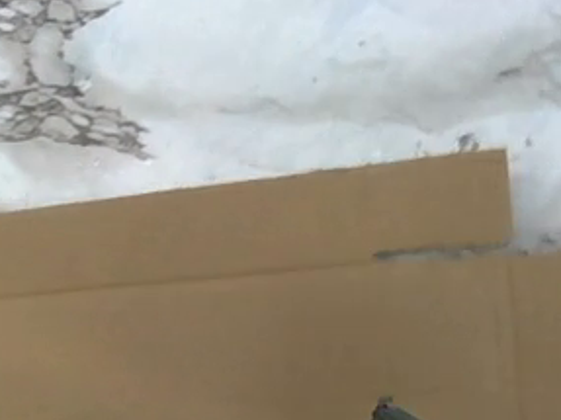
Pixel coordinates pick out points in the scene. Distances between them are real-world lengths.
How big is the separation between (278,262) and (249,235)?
0.52 inches

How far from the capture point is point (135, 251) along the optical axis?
0.937 ft

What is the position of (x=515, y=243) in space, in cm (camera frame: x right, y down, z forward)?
(6.8, 1.1, 26.3)

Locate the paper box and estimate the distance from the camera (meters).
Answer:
(155, 389), 0.277 meters

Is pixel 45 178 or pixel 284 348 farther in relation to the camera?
pixel 45 178

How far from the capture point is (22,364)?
28.8 cm

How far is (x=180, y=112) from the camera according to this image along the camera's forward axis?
0.294m

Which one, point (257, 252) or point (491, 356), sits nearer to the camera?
point (491, 356)

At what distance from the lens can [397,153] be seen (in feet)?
0.906

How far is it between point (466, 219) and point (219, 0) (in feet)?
0.372

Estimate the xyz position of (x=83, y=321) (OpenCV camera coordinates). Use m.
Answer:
(-0.068, 0.038, 0.286)

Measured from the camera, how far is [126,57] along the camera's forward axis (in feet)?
0.993

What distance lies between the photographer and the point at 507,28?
0.907 feet

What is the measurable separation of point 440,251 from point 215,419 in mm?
87

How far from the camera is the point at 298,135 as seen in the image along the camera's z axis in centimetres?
28.4

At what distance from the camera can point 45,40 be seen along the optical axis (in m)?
0.311

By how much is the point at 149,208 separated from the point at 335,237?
6.4 centimetres
